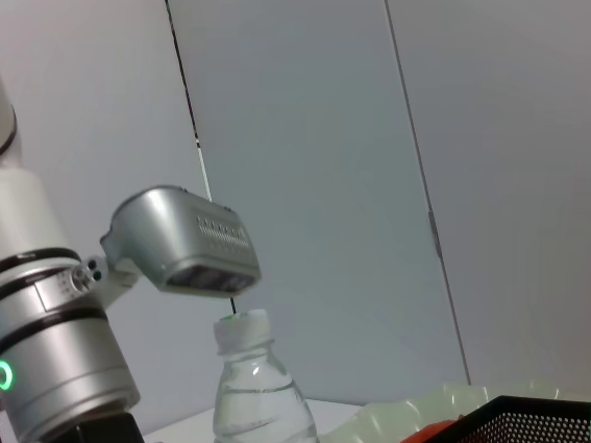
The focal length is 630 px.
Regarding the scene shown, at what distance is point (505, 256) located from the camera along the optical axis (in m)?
0.57

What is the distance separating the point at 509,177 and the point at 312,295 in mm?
325

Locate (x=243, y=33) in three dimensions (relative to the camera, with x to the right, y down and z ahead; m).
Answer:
(-0.066, -0.240, 0.813)

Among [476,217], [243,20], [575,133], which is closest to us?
[575,133]

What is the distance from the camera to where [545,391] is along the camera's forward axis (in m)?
0.56

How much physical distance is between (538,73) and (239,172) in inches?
17.96

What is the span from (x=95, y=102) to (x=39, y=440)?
669 mm

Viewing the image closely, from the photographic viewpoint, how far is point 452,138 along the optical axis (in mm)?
591

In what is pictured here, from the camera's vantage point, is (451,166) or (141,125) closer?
(451,166)

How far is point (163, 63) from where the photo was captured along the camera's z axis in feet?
3.05

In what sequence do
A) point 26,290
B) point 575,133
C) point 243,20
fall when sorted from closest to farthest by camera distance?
point 26,290 < point 575,133 < point 243,20

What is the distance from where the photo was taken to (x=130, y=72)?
90.4cm

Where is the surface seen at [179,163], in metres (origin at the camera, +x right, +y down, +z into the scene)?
(-0.169, -0.085, 0.928)

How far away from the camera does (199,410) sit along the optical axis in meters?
0.90

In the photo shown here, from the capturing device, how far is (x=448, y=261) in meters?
0.62

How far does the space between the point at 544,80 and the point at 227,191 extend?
50.0 centimetres

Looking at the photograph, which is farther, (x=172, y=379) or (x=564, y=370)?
(x=172, y=379)

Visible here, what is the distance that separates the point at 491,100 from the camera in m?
0.55

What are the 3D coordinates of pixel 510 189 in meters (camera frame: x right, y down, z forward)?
(0.189, -0.029, 0.554)

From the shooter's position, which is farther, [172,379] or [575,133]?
[172,379]

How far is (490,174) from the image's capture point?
56.7 cm

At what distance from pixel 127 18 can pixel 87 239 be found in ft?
1.05

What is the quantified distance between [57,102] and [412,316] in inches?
21.18
